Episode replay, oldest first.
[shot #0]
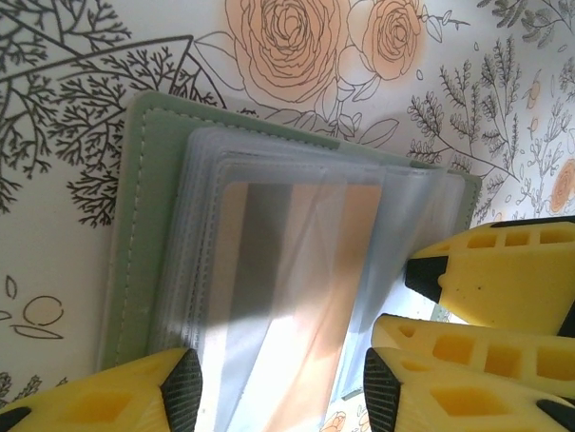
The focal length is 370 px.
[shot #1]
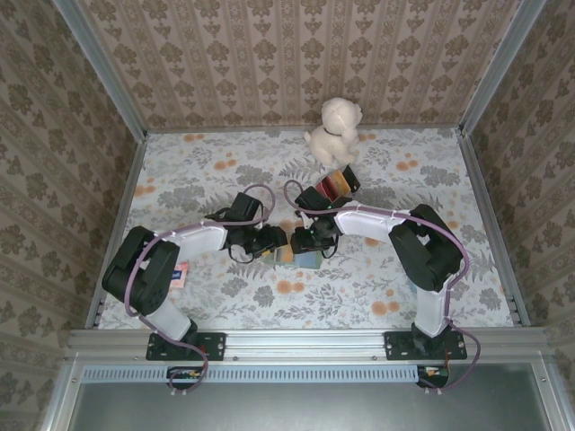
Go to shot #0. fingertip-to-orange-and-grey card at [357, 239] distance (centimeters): 4.9
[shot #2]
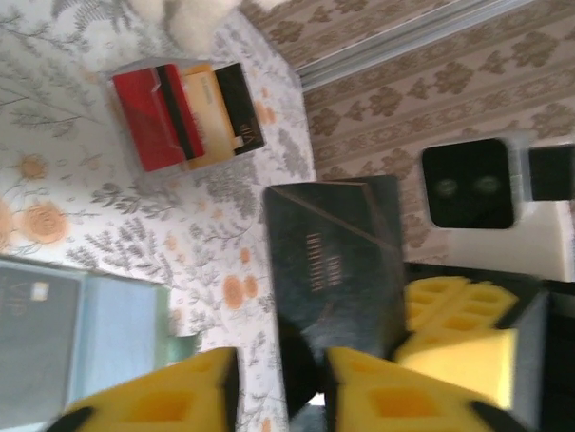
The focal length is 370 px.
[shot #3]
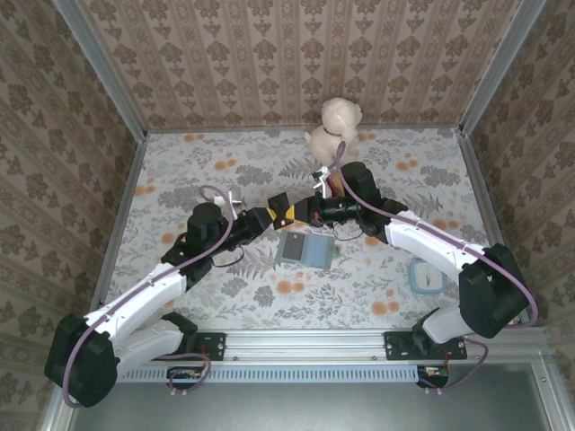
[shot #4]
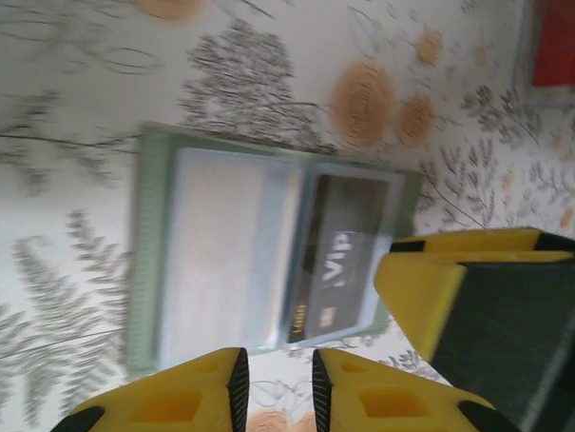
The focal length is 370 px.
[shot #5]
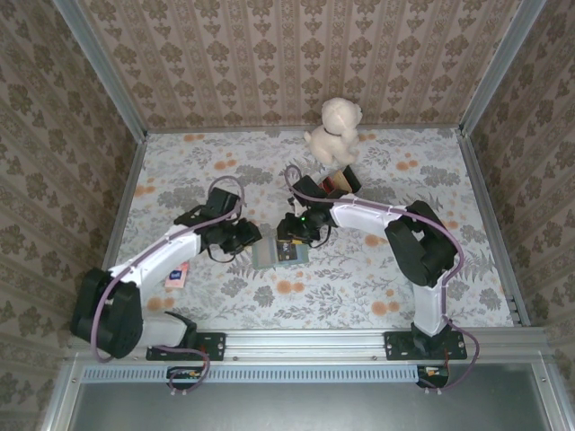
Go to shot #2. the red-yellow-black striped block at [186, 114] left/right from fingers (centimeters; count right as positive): -8.3
